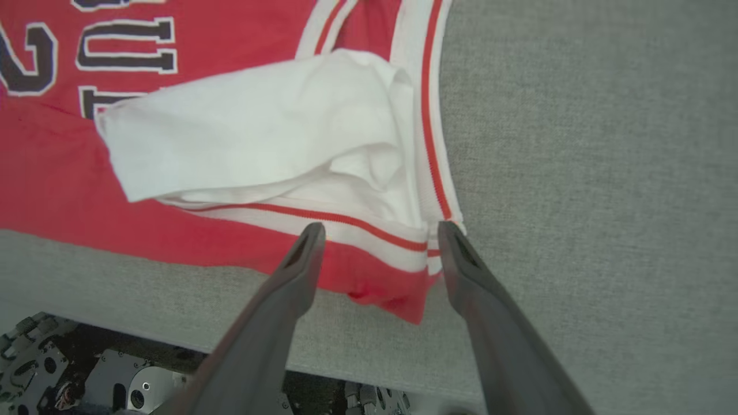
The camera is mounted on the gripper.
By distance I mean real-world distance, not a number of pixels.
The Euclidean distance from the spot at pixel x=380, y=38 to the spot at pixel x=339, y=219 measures 8.1 cm.
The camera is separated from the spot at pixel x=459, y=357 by 13.4 cm.
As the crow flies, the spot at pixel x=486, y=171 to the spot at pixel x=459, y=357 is 8.8 cm.
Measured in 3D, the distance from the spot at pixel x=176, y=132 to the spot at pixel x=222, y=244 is 5.7 cm.
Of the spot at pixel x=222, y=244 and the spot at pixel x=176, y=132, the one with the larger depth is the spot at pixel x=222, y=244.
